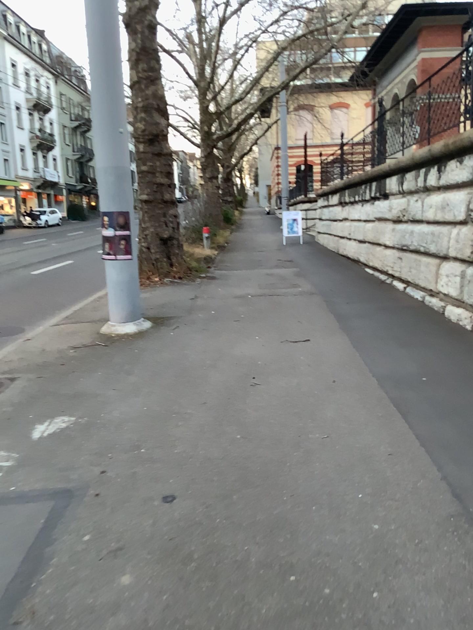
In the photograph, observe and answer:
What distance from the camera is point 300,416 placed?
12.2ft

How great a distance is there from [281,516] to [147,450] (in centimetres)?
111

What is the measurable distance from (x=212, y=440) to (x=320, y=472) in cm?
79

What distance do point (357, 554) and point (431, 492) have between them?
0.65 meters

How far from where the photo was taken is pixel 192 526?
8.31 ft

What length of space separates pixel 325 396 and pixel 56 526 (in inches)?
85.6

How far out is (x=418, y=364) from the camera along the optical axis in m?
4.56

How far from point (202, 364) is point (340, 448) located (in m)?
1.97

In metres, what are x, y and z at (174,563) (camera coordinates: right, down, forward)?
(-0.27, 1.12, 2.28)

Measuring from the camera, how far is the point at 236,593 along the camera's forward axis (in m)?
2.10

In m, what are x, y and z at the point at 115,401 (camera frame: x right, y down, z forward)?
(-0.96, 0.75, 4.18)

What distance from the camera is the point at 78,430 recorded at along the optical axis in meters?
3.69

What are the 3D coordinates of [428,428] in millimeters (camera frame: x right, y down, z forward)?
(1255, 781, 3381)

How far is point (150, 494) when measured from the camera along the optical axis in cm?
284

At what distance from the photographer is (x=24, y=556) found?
7.87ft

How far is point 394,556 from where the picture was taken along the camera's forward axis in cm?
224

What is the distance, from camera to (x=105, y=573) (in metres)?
2.25
